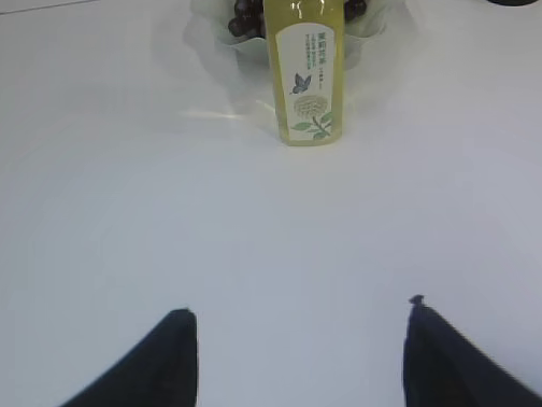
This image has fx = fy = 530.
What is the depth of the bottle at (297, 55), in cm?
41.5
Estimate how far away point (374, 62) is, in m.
0.556
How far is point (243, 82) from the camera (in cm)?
55.2
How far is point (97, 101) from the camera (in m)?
0.548
